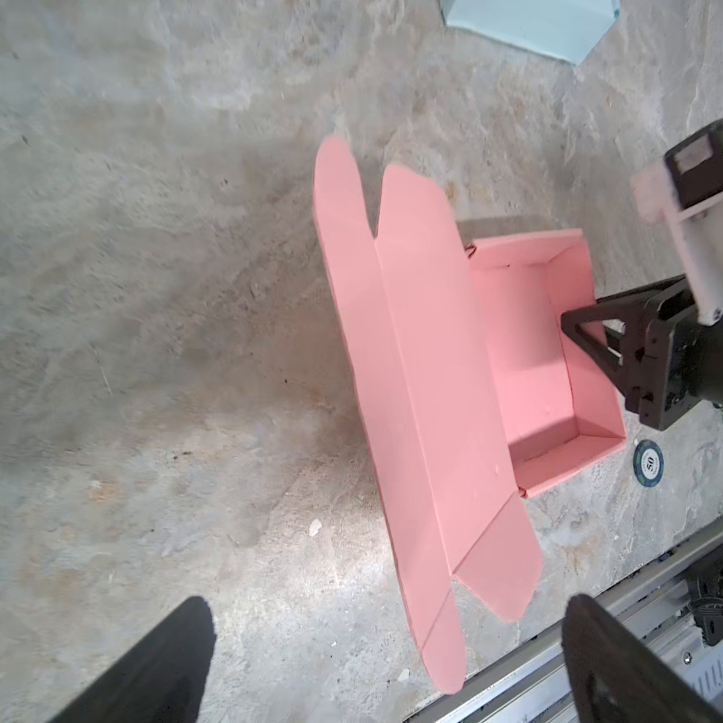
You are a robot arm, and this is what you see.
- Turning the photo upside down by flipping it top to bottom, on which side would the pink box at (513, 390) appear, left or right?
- right
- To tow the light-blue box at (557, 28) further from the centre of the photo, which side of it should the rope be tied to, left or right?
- right
